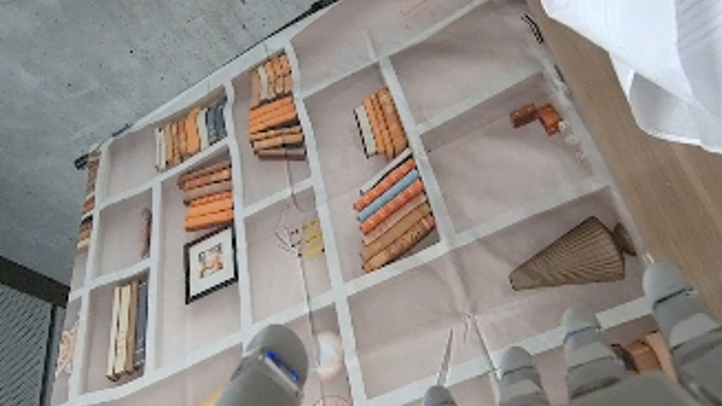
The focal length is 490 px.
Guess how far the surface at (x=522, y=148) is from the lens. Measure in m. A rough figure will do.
0.64m
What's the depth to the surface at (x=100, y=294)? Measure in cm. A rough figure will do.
85cm
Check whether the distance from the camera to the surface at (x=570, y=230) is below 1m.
yep
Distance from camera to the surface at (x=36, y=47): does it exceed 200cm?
nope
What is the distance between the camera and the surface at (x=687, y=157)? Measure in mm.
354mm
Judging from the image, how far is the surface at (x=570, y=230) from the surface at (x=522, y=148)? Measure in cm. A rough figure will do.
13cm
